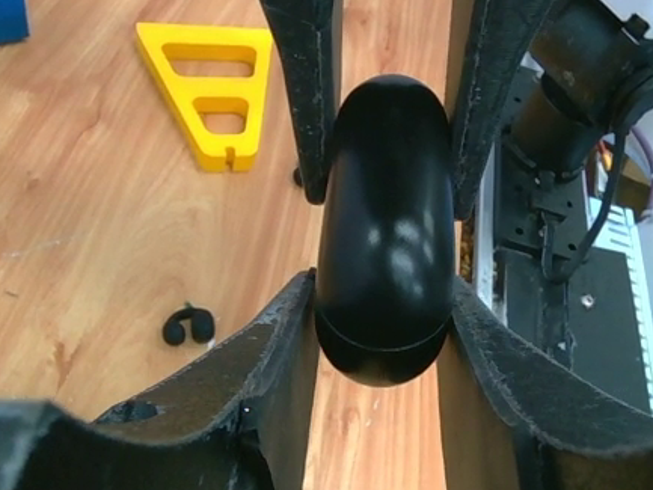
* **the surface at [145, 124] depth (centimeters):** 43.0
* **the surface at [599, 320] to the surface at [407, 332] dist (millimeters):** 359
